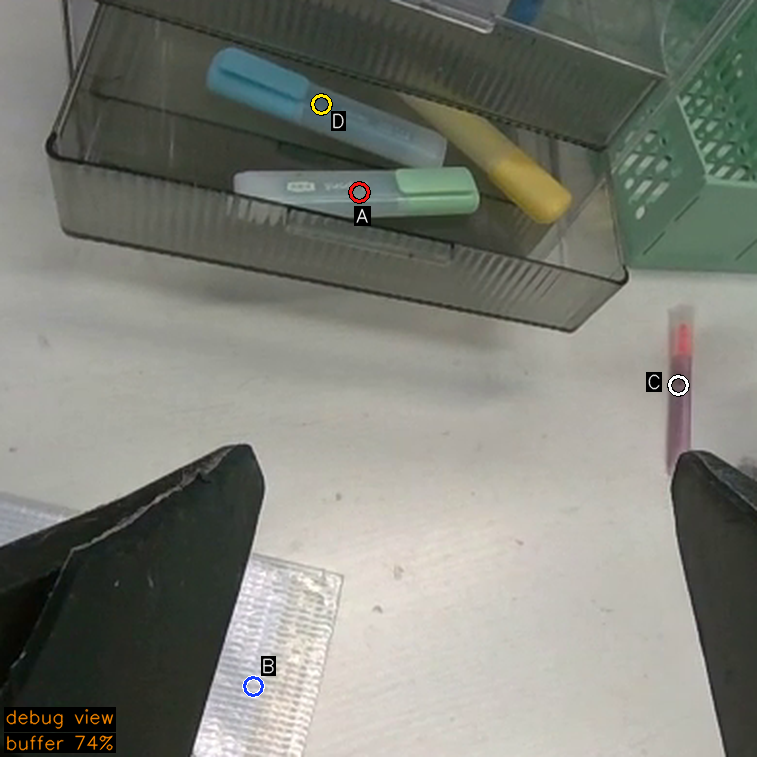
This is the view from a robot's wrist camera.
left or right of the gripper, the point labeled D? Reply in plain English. To bring the tool in line with the point labeled D, nudge it left.
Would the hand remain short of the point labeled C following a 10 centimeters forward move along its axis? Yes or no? Yes
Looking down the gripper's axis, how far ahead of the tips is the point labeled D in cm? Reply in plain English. The point labeled D lies ahead of the gripper tips, along the gripper axis, by 24.8 centimeters.
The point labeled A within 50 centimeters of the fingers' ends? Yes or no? Yes
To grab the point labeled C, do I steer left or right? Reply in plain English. Compared with the jaws, the point labeled C is off to the right.
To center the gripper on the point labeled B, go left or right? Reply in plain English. From the hand's current position, the point labeled B is to the left.
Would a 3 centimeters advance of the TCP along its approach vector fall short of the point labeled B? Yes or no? No
